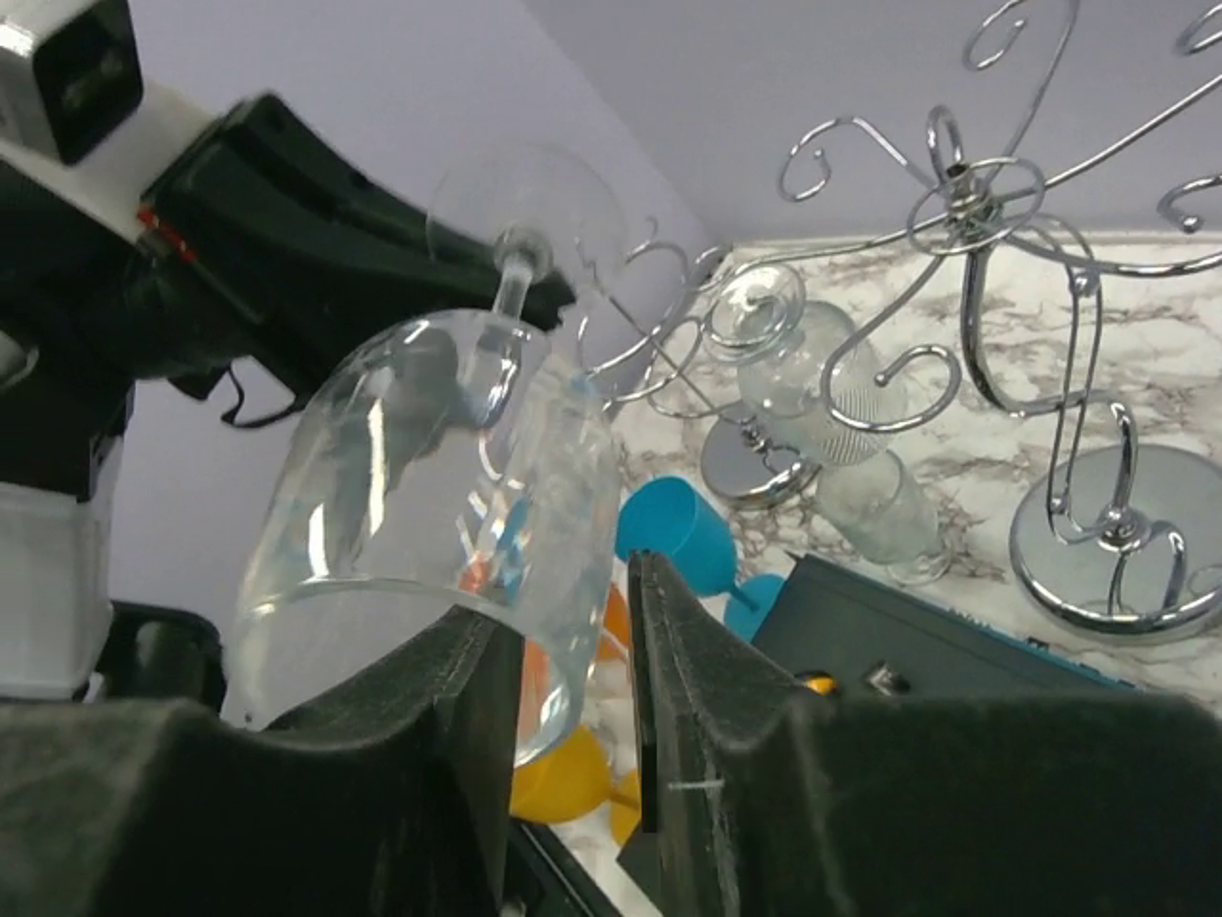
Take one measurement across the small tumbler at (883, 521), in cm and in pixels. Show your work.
True span: about 6.5 cm
Edge pixels: (856, 549), (919, 485)
Span in the image = sqrt((919 - 856)^2 + (549 - 485)^2) = 90 px
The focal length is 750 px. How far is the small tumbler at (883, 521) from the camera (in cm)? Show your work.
Depth = focal length * true span / span in the image = 750 * 6.5 / 90 = 54.2 cm
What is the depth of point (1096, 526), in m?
0.503
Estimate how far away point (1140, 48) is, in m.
0.526
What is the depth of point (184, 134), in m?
0.244
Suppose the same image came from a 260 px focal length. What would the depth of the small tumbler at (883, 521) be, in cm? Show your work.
Depth = focal length * true span / span in the image = 260 * 6.5 / 90 = 18.8 cm
